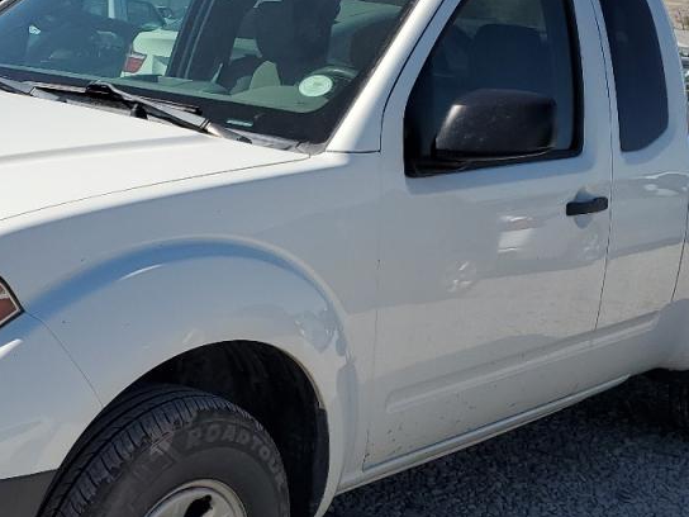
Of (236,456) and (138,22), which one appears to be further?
(138,22)

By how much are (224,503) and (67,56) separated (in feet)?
5.15

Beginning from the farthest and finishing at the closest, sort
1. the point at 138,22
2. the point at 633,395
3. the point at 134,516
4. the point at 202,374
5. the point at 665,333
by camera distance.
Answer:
1. the point at 633,395
2. the point at 665,333
3. the point at 138,22
4. the point at 202,374
5. the point at 134,516

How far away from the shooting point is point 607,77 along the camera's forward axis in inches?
169

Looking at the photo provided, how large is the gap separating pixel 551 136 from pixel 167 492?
171 centimetres

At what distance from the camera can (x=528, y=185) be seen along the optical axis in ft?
12.4

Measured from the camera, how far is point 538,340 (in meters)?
4.00

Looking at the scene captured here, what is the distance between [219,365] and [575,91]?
168 centimetres

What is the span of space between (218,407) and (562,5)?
213 centimetres

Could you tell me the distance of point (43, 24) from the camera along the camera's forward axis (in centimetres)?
395

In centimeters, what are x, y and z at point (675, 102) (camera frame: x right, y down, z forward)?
(119, -56, 468)

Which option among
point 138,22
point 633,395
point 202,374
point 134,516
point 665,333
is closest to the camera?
point 134,516

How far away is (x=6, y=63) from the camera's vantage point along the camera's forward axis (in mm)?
3796

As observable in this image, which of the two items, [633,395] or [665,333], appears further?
[633,395]

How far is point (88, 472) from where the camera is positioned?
97.4 inches

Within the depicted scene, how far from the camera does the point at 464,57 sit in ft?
12.1

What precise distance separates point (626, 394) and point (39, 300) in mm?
4307

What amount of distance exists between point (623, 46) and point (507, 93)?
128cm

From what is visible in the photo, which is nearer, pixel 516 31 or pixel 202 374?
pixel 202 374

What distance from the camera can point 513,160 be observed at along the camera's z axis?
3.78m

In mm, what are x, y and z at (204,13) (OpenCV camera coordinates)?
(-420, -728, 3743)

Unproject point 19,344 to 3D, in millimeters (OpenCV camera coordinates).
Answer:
(-615, 161, 2312)

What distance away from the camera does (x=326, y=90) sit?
333 centimetres
